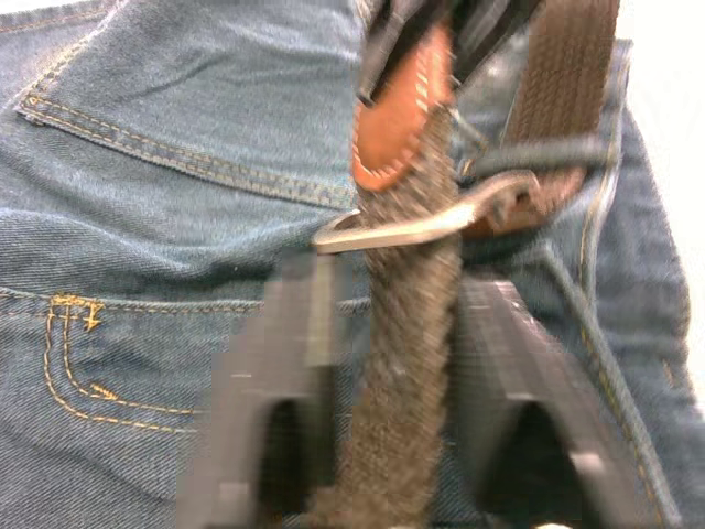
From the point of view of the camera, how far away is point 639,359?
118 mm

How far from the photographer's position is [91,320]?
132 millimetres

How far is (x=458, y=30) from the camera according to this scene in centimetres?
7.8

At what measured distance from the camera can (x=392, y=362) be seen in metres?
0.076

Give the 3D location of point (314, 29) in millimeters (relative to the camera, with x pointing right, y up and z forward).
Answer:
(-18, 114, 210)

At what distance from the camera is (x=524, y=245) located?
12.3 cm

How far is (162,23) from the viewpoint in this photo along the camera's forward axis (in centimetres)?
20.4

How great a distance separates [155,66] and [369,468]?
0.197 meters

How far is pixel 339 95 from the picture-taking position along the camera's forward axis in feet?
0.631

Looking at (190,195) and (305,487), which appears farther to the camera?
(190,195)

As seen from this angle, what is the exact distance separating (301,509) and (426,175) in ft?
0.185

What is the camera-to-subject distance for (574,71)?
0.468 ft

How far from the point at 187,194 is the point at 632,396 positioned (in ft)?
0.530

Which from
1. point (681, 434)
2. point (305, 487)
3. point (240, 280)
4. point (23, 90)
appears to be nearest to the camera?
point (305, 487)

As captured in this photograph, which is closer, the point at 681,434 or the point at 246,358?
the point at 246,358

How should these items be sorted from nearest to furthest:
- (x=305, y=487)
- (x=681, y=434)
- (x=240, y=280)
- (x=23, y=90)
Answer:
(x=305, y=487) → (x=681, y=434) → (x=240, y=280) → (x=23, y=90)

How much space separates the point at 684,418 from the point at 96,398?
159 mm

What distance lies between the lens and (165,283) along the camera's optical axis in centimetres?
14.1

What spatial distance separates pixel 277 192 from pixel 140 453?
0.098 metres

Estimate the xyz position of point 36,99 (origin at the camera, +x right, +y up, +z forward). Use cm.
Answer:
(-13.6, 7.0, 18.5)

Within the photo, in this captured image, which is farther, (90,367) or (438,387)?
(90,367)

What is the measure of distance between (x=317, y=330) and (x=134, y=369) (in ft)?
0.276

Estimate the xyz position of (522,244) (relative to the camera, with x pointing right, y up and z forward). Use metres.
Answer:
(0.049, 0.005, 0.123)
